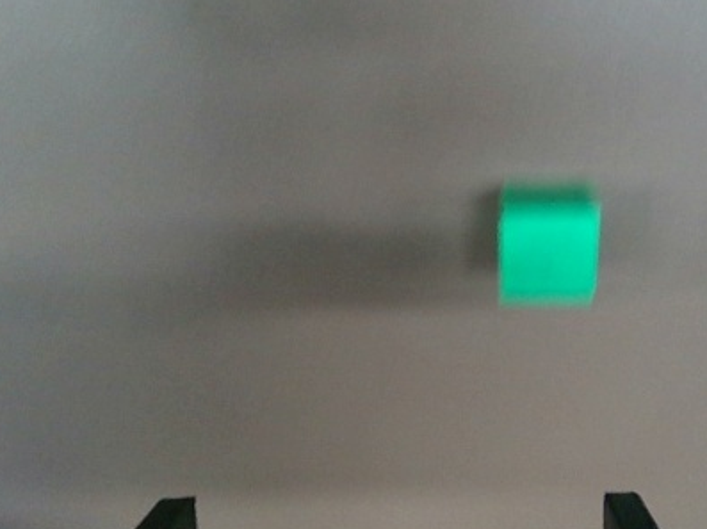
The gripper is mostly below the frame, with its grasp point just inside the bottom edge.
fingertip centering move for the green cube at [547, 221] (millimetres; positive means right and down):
[48, -62]
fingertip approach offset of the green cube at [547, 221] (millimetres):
92
